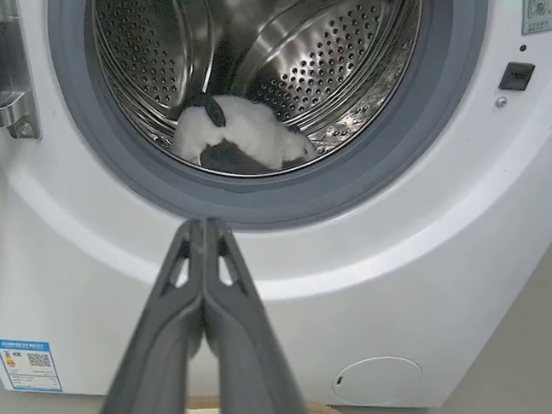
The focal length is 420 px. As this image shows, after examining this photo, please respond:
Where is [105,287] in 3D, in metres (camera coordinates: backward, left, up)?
(-0.425, 0.183, -0.087)

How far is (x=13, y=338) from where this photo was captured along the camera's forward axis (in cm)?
45.8

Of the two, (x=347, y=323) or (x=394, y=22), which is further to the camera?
(x=394, y=22)

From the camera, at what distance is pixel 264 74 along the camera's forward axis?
0.71 metres

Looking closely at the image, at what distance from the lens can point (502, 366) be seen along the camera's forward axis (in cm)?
72.8

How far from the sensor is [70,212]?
15.32 inches

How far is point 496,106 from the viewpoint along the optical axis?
1.243ft

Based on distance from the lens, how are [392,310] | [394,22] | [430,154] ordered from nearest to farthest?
[430,154], [392,310], [394,22]

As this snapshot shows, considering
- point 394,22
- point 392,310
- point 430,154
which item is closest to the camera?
point 430,154

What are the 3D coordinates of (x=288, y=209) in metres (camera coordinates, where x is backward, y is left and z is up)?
(-0.421, -0.011, -0.003)

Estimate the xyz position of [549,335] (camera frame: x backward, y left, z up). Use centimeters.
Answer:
(-79.8, -47.8, -22.8)

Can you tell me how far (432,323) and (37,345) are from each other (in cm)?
46.6

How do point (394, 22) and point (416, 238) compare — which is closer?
point (416, 238)

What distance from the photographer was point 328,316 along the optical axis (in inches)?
18.91

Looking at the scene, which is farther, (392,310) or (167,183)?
(392,310)

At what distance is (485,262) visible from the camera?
453mm

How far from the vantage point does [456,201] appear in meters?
0.43

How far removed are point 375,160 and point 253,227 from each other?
13.4 centimetres

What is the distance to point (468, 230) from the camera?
1.399 feet

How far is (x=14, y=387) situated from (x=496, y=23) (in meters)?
0.67

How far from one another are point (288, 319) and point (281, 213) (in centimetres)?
13.3

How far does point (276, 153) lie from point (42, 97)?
300mm

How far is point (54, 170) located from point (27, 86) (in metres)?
0.08
